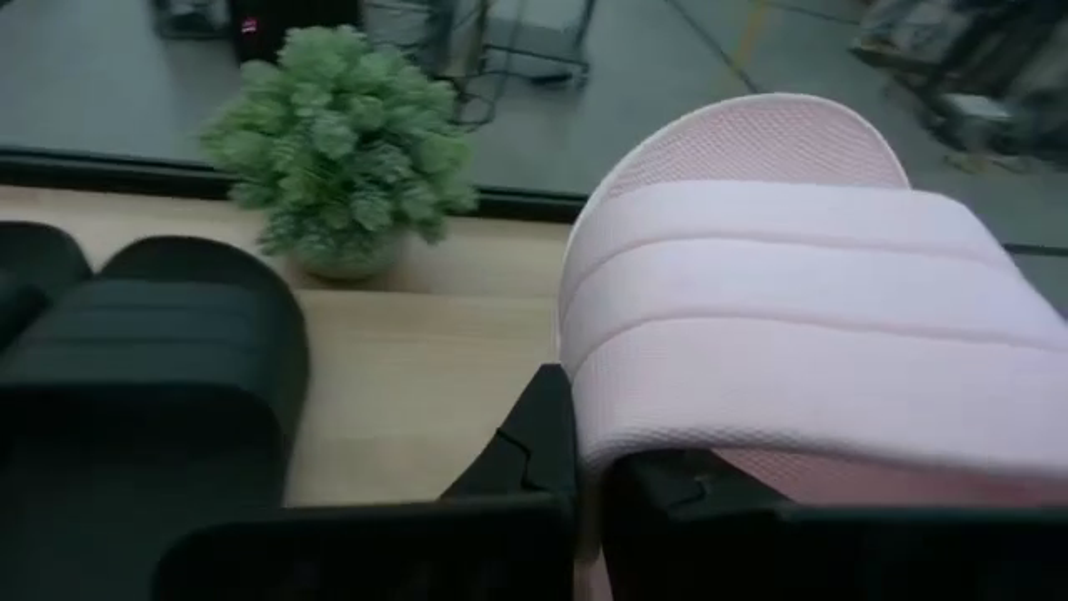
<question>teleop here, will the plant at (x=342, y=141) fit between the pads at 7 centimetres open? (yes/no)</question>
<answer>No.</answer>
